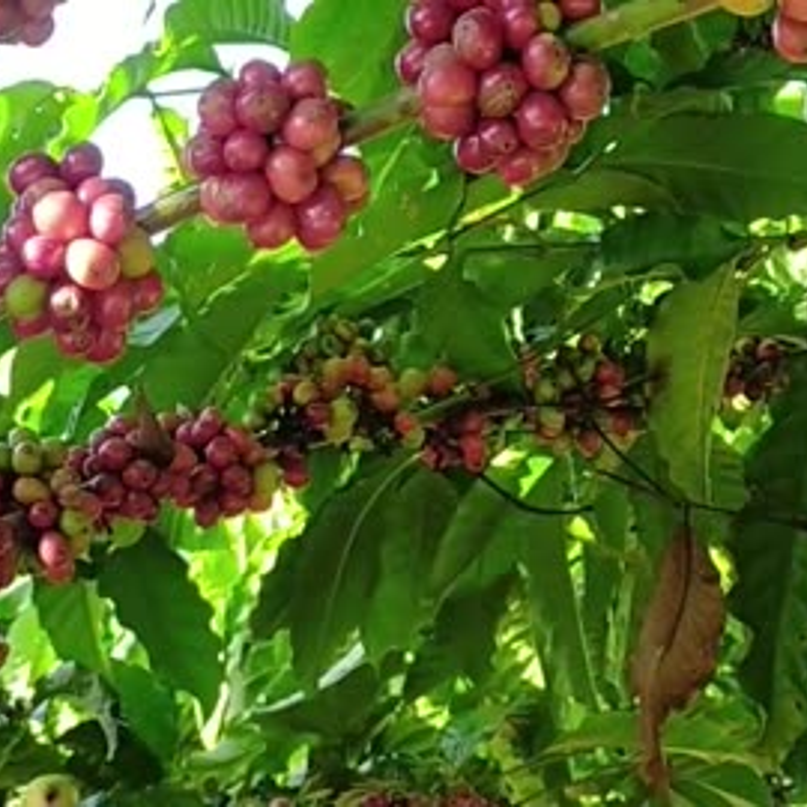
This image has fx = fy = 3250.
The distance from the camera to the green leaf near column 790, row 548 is 5.1 ft.
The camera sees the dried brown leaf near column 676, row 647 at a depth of 4.6 ft.
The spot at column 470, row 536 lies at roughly 5.4 ft from the camera.
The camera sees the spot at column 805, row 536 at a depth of 5.1 ft.
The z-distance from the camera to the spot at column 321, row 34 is 4.5 ft.
